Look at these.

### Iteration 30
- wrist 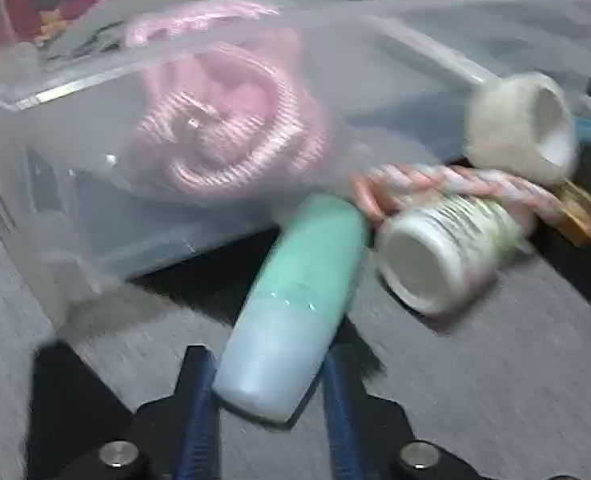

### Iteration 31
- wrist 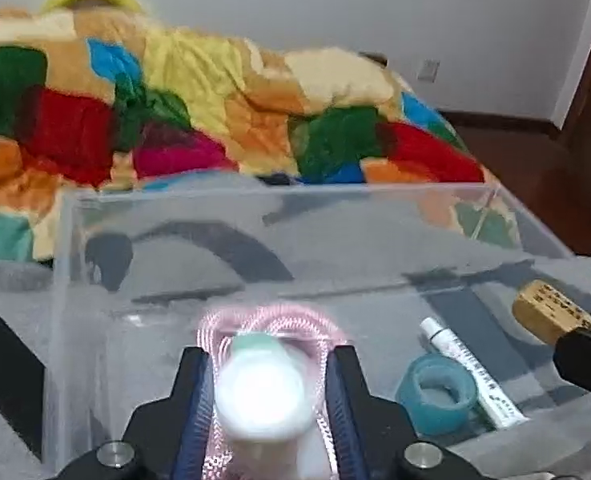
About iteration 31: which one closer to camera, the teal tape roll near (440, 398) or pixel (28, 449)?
pixel (28, 449)
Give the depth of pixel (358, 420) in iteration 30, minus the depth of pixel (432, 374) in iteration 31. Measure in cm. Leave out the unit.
-14.2
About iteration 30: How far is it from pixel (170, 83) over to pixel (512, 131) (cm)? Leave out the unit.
10.3
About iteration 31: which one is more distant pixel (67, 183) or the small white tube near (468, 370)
pixel (67, 183)
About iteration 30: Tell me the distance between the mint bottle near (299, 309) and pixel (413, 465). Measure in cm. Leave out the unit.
5.5
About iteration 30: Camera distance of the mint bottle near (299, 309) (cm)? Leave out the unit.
12.2
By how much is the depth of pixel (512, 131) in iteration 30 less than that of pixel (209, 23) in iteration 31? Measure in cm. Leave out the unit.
141.9
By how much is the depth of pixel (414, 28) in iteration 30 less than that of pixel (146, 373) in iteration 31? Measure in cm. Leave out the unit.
10.4
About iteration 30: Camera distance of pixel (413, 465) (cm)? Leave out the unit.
7.5
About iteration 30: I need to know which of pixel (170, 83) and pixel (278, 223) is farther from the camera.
pixel (278, 223)
